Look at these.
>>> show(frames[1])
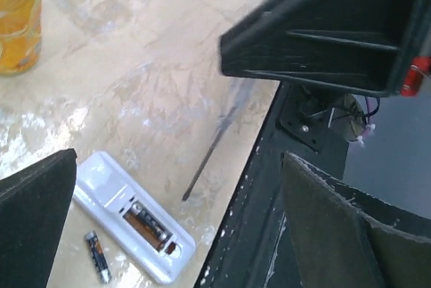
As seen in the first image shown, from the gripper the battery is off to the left.
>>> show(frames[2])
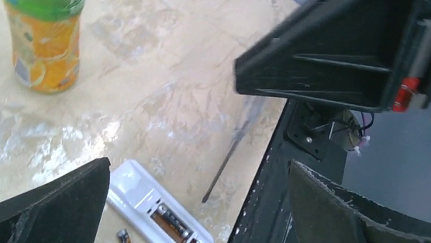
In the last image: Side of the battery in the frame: left.
